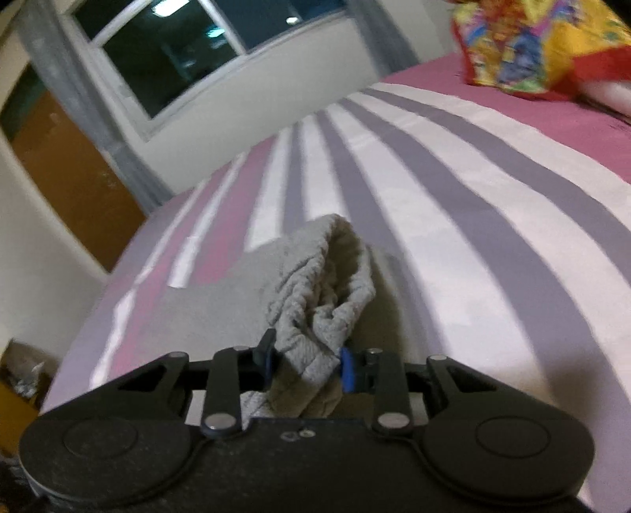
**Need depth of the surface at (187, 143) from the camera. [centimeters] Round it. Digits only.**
175

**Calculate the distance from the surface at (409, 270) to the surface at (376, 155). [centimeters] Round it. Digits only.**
28

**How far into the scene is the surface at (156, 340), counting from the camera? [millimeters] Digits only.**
372

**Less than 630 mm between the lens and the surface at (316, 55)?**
No

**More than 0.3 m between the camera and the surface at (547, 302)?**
No

